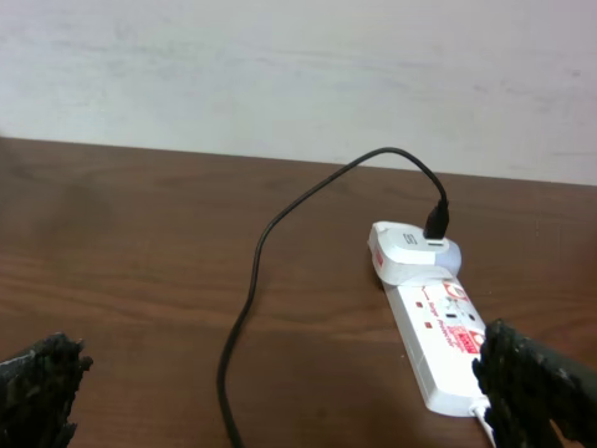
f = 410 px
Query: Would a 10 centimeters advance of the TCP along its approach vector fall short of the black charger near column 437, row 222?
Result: yes
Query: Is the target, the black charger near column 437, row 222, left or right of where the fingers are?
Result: right
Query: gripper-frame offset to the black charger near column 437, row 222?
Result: right 14.6 centimeters / down 7.5 centimeters / forward 25.0 centimeters
